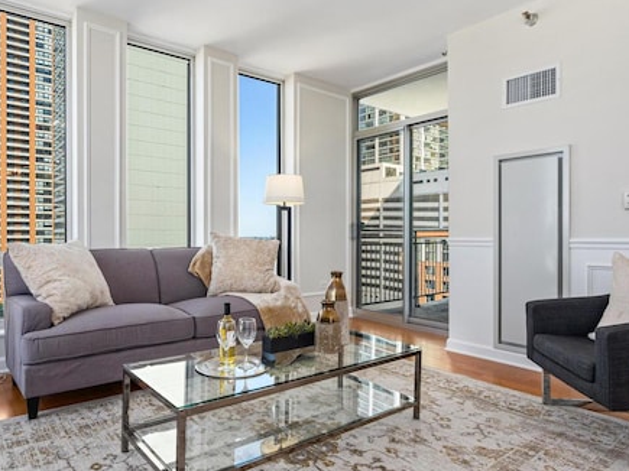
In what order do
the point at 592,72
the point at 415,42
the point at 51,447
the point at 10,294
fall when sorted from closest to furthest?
the point at 51,447, the point at 10,294, the point at 592,72, the point at 415,42

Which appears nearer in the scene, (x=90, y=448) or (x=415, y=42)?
(x=90, y=448)

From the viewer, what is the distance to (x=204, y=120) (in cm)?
415

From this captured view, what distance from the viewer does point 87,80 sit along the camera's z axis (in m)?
3.41

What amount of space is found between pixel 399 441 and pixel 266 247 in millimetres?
1966

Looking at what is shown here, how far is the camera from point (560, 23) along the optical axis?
3.39 metres

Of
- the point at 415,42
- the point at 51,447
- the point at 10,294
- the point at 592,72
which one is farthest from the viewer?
the point at 415,42

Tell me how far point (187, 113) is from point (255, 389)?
127 inches

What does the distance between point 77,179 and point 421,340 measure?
3.34 m

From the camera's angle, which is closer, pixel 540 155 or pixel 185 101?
pixel 540 155

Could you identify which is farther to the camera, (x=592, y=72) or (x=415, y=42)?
(x=415, y=42)

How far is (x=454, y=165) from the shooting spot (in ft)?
13.1

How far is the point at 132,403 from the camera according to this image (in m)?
2.46

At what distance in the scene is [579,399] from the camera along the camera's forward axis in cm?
264

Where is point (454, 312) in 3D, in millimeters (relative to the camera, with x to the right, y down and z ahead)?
(1192, 668, 3974)

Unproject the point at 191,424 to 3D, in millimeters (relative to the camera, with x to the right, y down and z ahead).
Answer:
(-607, 926, 2150)

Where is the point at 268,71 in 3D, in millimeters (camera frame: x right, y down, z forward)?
(-508, -1753, 4797)

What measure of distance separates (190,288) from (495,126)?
108 inches

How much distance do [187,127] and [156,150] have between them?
0.40 meters

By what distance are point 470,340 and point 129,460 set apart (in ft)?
9.47

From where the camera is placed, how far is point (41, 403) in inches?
96.5

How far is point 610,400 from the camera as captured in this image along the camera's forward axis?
1.95 metres

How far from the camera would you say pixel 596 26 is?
3223 mm
